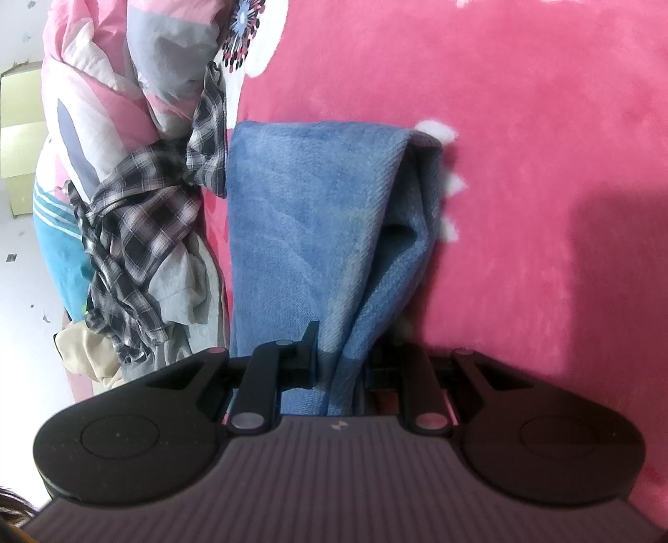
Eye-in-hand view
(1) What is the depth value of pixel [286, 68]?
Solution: roughly 17.7 centimeters
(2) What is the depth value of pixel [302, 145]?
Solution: roughly 11.4 centimeters
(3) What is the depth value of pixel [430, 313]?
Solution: roughly 10.5 centimeters
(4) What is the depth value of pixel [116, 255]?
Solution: roughly 34.6 centimeters
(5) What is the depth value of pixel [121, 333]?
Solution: roughly 48.7 centimeters
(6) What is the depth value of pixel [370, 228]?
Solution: roughly 8.8 centimeters
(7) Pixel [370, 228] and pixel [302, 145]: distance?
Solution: roughly 5.1 centimeters
